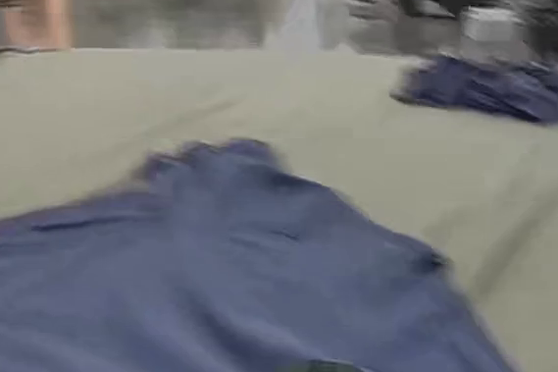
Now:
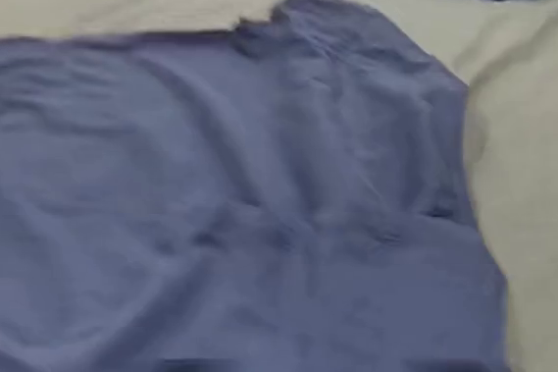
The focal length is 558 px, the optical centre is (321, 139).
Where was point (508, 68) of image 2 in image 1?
[554, 207]
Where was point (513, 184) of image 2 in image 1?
out of view
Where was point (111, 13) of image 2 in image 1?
[173, 130]
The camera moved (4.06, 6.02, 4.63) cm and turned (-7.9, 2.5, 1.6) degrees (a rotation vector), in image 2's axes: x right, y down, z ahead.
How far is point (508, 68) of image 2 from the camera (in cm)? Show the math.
Same point in image 1: (554, 207)
Lens distortion: too large to triangulate
Depth by eye ~ 55.8 cm
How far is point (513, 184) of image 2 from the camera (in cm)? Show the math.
Same point in image 1: out of view, so can't triangulate
Depth by eye ~ 37.8 cm
